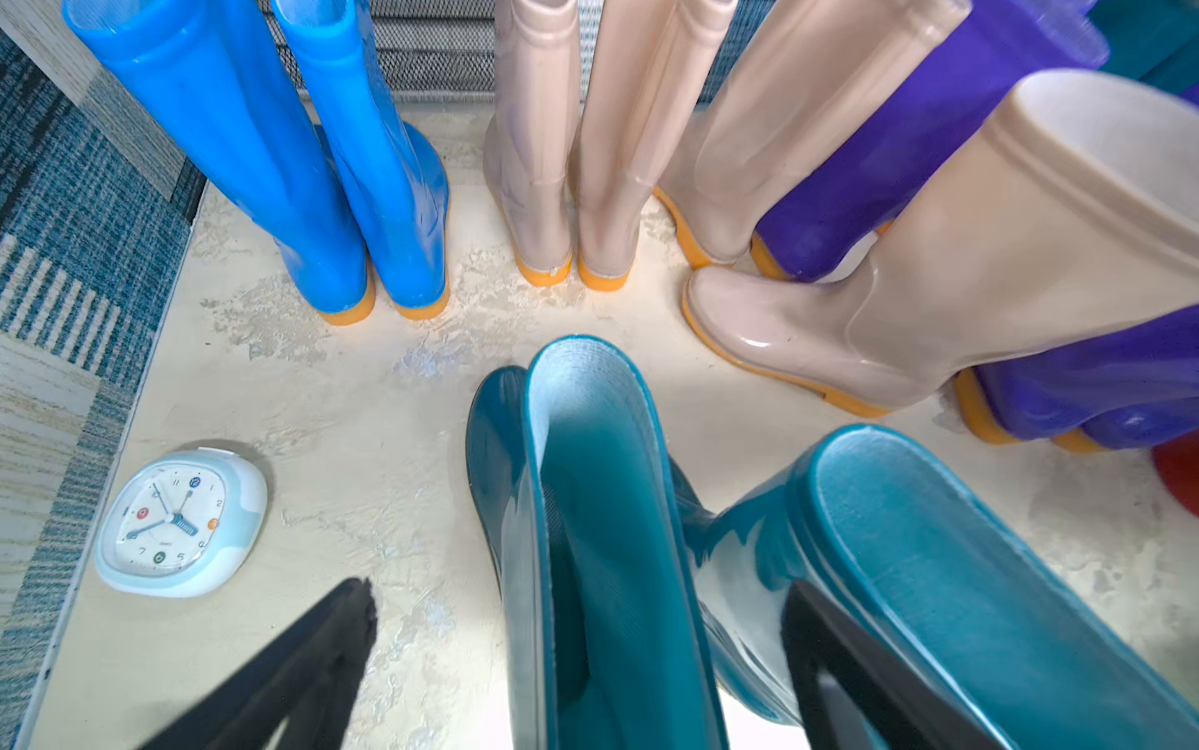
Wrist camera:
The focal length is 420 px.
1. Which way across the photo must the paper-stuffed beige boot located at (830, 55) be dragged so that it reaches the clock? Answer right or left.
left
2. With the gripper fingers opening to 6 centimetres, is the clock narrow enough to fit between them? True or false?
False.
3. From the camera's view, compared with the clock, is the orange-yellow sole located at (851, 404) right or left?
right
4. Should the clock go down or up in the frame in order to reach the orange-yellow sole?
up
